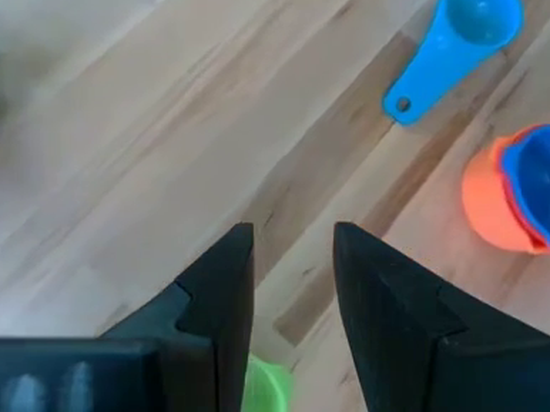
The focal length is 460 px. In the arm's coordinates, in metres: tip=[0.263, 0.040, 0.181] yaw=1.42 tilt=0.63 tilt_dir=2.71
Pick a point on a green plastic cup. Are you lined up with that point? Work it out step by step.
Green plastic cup: at (268, 377)
Where the gripper would land if it went straight down: (213, 270)
Gap right in the picture ≈ 0.028 m
Gap up in the picture ≈ -0.058 m
Picture right, in the arm's axes = (cos(yaw), sin(yaw)) = (cos(1.42), sin(1.42)) = (0.150, 0.989)
Picture up, in the arm's axes = (-sin(yaw), cos(yaw)) = (-0.989, 0.150)
Move = gap right × picture right + gap up × picture up = 0.028 × (0.150, 0.989) + (-0.058) × (-0.989, 0.150) = (0.062, 0.019) m
Goal = tip + move = (0.263, 0.040) + (0.062, 0.019) = (0.325, 0.059) m
Length of the move = √(0.062² + 0.019²) = 0.065 m
Lined up (within 0.02 m)? 0.065 ≥ 0.02, so no
